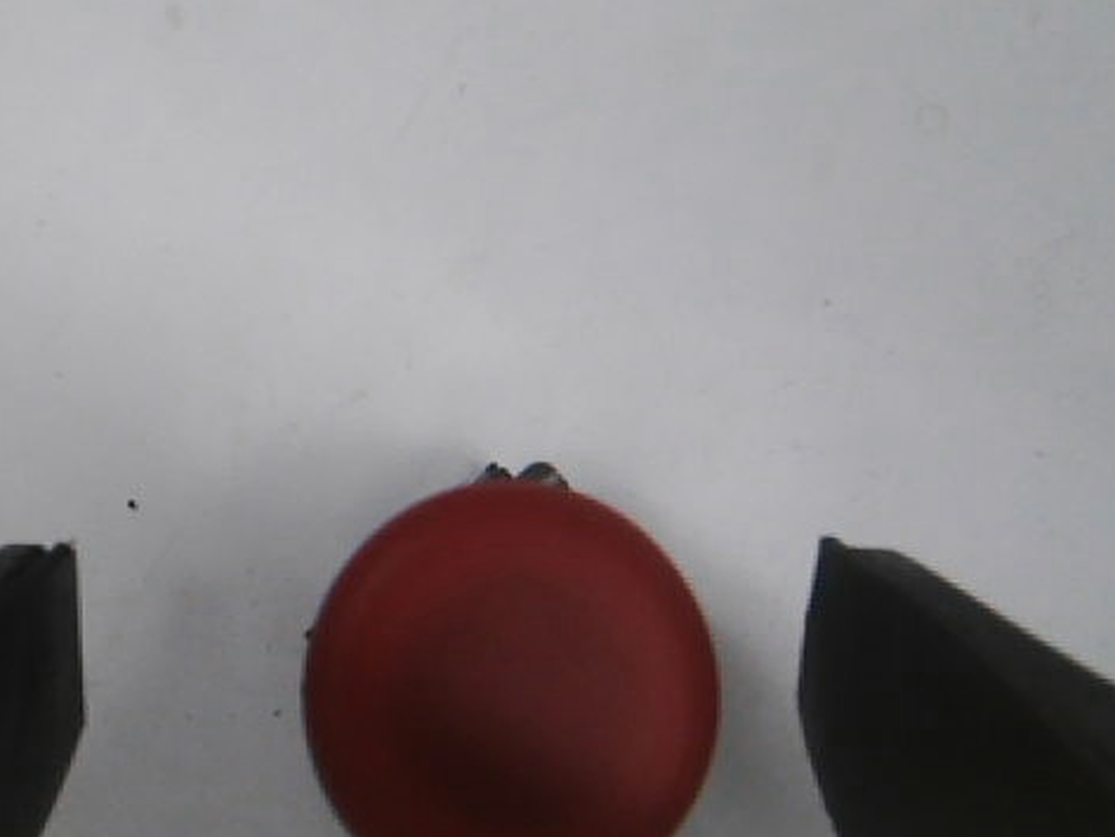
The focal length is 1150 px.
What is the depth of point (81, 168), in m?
0.187
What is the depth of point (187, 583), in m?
0.179
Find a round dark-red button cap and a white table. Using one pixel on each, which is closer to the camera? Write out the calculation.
Round dark-red button cap: pixel (512, 699), depth ~ 10.5 cm
White table: pixel (637, 126), depth ~ 19.3 cm
Compare the depths: 10.5 < 19.3
Closer: round dark-red button cap
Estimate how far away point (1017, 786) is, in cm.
8.0
